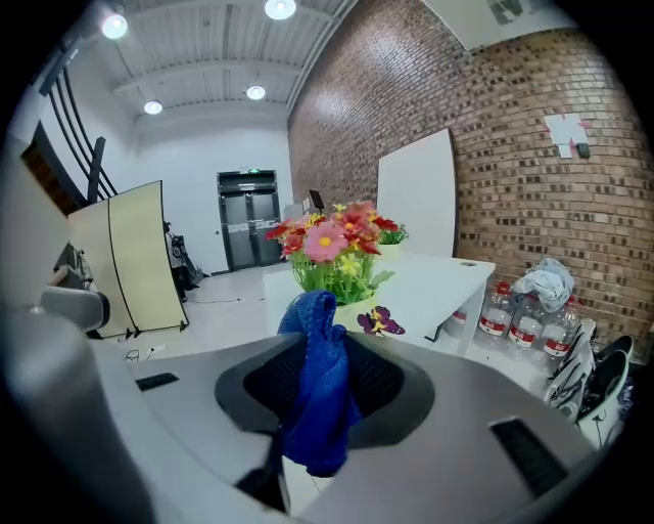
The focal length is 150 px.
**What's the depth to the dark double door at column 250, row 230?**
467.2 cm

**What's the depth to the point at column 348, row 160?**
220.6 cm

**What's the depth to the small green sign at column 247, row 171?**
425.0 cm

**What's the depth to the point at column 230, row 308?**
200.3 cm

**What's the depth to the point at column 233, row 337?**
135.9 cm

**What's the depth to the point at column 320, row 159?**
297.9 cm

